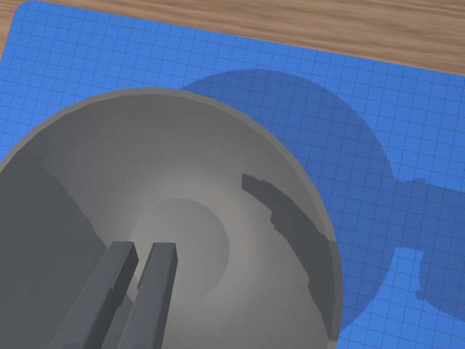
Operator: What distance lies between point 354,59 and the tips of the gripper? Answer in centimeters. Number only.
Robot: 16.4
Operator: Is the bowl located at 168,193 on the gripper's line, within 5 cm?
Robot: Yes
Operator: Which of point 177,9 and point 260,110 is closer to the fingertips?
Robot: point 260,110
